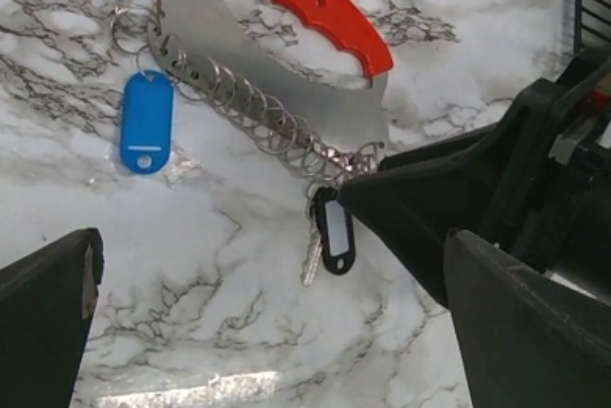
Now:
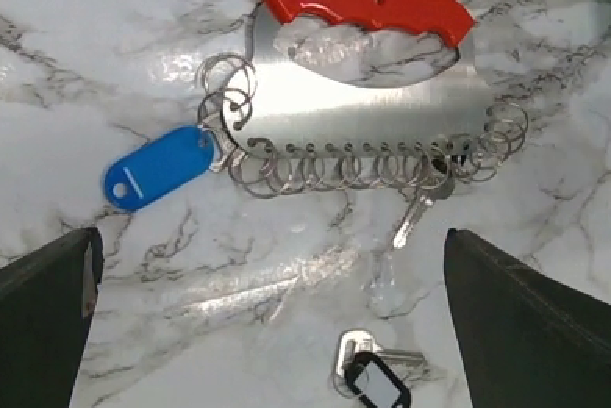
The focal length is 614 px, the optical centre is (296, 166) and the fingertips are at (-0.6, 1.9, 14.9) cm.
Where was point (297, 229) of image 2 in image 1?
[339, 322]
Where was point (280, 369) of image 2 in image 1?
out of view
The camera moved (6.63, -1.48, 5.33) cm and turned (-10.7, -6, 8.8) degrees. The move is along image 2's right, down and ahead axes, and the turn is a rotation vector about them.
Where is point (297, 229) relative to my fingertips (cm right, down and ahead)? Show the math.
Same point in image 1: (339, 322)
Lens distortion: small
With the camera's turn undone = (339, 322) rotated by (10.7, 6, -8.8) degrees = (417, 193)
Shift in x = 417 − 297 = 120 px
Pixels from centre = 417 − 296 = 121 px
Depth = (focal length × move right − pixels from centre × move ahead) / shift = (614 × 6.63 − 121 × 5.33) / 120 = (4070.82 − 644.93) / 120 = 3425.89 / 120 = 28.5 cm
Right of the camera = (x − centre x) × depth / focal length = (297 − 296) × 28.5 / 614 = 0.0 cm
Down from the camera = (y − centre y) × depth / focal length = (229 − 166) × 28.5 / 614 = 2.9 cm
Offset = (right, down, depth) − fingertips = (0.0, 2.9, 28.5) − (-0.6, 1.9, 14.9) = (0.6, 1.0, 13.6) cm
Would the fingertips close on that exact spot? no
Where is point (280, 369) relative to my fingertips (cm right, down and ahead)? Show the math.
Same point in image 1: out of view, so can't triangulate
Depth by eye ≈ 28.7 cm
Right of the camera = (x − centre x) × depth / focal length = (280 − 296) × 28.7 / 614 = -0.7 cm
Down from the camera = (y − centre y) × depth / focal length = (369 − 166) × 28.7 / 614 = 9.5 cm
Offset = (right, down, depth) − fingertips = (-0.7, 9.5, 28.7) − (-0.6, 1.9, 14.9) = (-0.1, 7.6, 13.8) cm
Would the fingertips close on that exact spot? no
